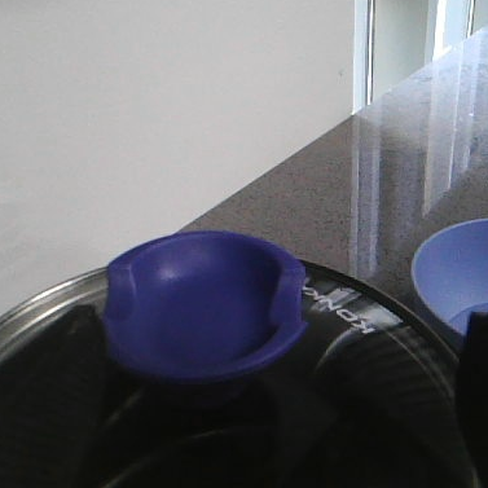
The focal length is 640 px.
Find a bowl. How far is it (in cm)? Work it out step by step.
Position in the image: (202, 308)
Endpoints: (105, 307), (300, 307)
Size in pixels = 300 - 105 = 195 px
True size ≈ 5.2 cm
Distance from the camera = focal length · true size / size in pixels = 640 · 5.2 / 195 = 17.1 cm
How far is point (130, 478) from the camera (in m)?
0.199
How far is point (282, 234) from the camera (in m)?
0.558
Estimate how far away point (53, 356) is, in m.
0.090
